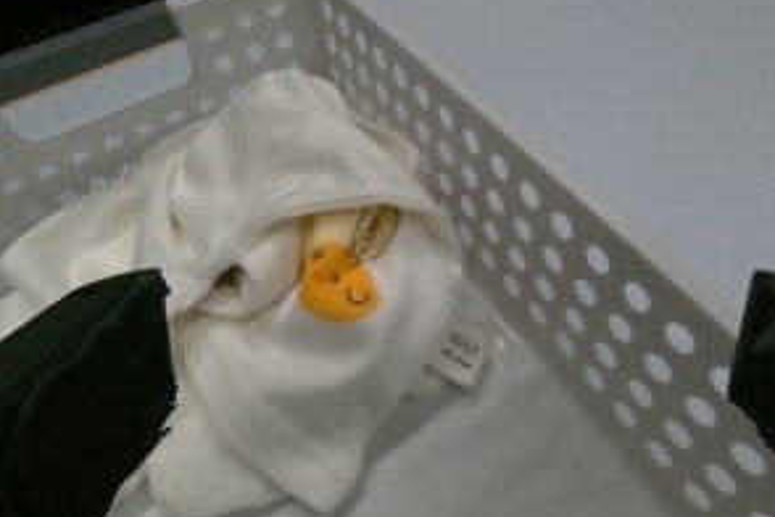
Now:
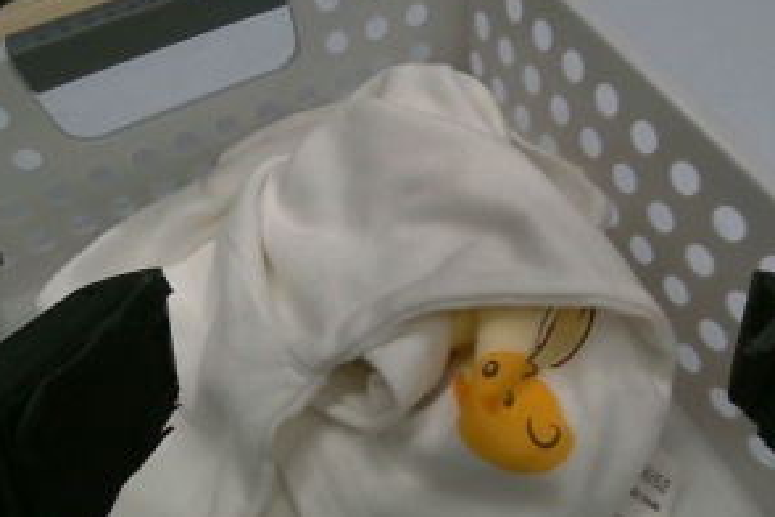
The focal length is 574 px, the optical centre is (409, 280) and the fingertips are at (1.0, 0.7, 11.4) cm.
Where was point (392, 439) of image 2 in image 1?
[260, 322]
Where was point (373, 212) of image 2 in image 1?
[248, 174]
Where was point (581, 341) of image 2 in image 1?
[390, 237]
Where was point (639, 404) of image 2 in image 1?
[436, 279]
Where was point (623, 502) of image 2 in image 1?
[433, 354]
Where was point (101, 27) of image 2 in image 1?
[42, 57]
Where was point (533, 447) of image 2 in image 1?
[349, 303]
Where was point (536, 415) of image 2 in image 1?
[354, 285]
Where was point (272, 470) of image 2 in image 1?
[176, 358]
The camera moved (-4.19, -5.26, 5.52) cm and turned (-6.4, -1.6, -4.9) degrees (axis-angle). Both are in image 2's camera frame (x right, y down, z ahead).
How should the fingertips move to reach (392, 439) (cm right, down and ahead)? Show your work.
In image 1: (260, 322)
Lens distortion: small
Corrected for the turn = (260, 322) rotated by (6.4, 1.6, 4.9) degrees = (277, 246)
Shift in y = 246 - 439 = -193 px
Pixels from centre = 246 - 280 = -34 px
Depth = (focal length × move down - pixels from centre × move ahead) / shift = (574 × (-5.26) - (-34) × 5.52) / (-193) = (-3019.24 - (-187.68)) / (-193) = -2831.56 / (-193) = 14.7 cm
Right of the camera = (x - centre x) × depth / focal length = (392 - 409) × 14.7 / 574 = -0.4 cm
Down from the camera = (y - centre y) × depth / focal length = (439 - 280) × 14.7 / 574 = 4.1 cm
From the fingertips = (right, down, depth) - fingertips = (-0.4, 4.1, 14.7) - (1.0, 0.7, 11.4) = (-1.4, 3.4, 3.3) cm
Would closing now pinch that exact spot? no
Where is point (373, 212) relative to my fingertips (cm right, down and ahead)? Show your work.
In image 1: (248, 174)
Lens distortion: small
Corrected for the turn = (248, 174) rotated by (6.4, 1.6, 4.9) degrees = (273, 94)
Shift in y = 94 - 212 = -118 px
Pixels from centre = 94 - 280 = -186 px
Depth = (focal length × move down - pixels from centre × move ahead) / shift = (574 × (-5.26) - (-186) × 5.52) / (-118) = (-3019.24 - (-1026.72)) / (-118) = -1992.52 / (-118) = 16.9 cm
Right of the camera = (x - centre x) × depth / focal length = (373 - 409) × 16.9 / 574 = -1.1 cm
Down from the camera = (y - centre y) × depth / focal length = (212 - 280) × 16.9 / 574 = -2.0 cm
From the fingertips = (right, down, depth) - fingertips = (-1.1, -2.0, 16.9) - (1.0, 0.7, 11.4) = (-2.1, -2.7, 5.5) cm
Would closing now pinch that exact spot? no
